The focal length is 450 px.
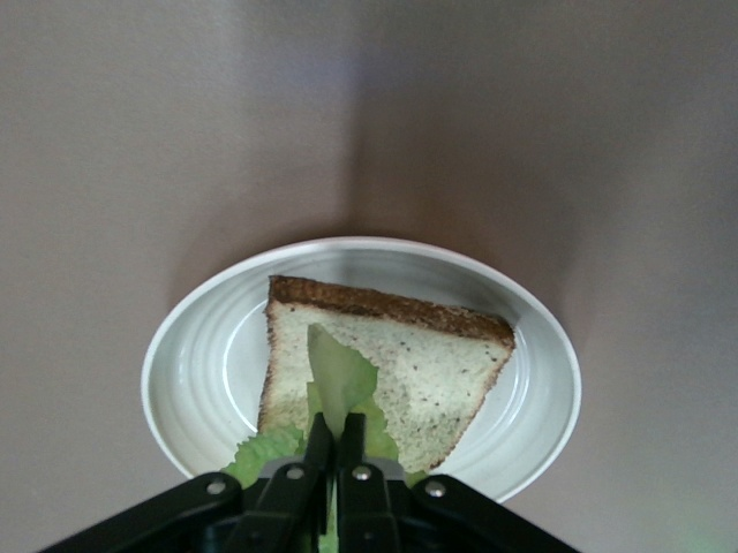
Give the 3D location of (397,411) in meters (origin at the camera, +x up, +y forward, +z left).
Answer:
(-0.065, 0.216, -0.012)

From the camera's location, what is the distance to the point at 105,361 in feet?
0.72

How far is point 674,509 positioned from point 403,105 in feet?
1.04

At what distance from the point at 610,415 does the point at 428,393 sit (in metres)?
0.11

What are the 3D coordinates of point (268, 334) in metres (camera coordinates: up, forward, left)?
(-0.024, 0.190, 0.044)

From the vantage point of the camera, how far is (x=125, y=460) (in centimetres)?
26.5

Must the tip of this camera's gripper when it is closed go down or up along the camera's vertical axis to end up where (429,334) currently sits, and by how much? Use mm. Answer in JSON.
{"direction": "up", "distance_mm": 36}

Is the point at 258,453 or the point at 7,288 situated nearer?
the point at 258,453

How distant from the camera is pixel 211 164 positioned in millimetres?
165

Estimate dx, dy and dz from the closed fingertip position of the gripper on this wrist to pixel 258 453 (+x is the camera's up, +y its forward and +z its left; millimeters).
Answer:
(-5, 1, 31)

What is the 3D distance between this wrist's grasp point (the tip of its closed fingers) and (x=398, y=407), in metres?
0.06

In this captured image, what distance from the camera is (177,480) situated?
27.7cm

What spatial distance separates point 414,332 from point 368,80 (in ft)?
0.32

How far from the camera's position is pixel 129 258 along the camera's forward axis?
0.19m

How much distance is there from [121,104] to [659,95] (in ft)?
0.61

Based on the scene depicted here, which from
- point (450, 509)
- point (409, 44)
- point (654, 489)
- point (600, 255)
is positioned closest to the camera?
point (450, 509)

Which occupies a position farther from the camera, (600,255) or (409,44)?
(600,255)

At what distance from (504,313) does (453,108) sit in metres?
0.09

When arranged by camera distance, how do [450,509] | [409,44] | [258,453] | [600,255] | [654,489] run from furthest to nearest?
[654,489] > [600,255] > [258,453] > [409,44] > [450,509]

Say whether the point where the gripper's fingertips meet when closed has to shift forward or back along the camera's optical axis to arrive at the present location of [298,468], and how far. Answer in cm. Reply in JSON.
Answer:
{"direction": "back", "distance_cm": 4.5}

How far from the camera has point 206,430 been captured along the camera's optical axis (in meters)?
0.23

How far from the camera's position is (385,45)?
14.3 cm

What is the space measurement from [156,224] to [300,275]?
0.201 feet

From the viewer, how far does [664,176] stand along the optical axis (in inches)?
6.56

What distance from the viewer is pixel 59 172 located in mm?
167

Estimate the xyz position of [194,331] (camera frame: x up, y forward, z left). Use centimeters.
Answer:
(-2.3, 18.9, 7.5)

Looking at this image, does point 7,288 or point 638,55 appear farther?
point 7,288
